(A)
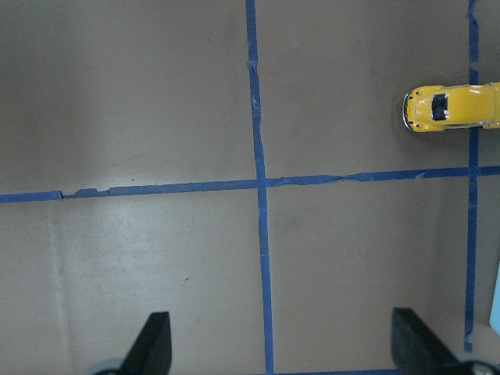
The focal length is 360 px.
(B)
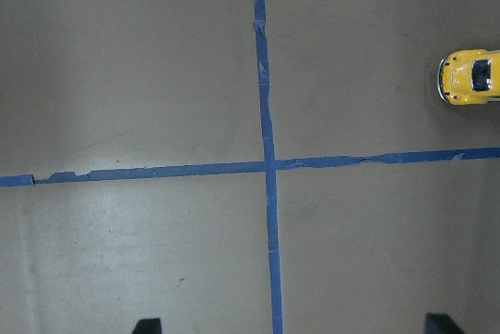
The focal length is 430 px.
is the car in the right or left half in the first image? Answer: right
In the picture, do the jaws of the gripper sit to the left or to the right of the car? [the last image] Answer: left
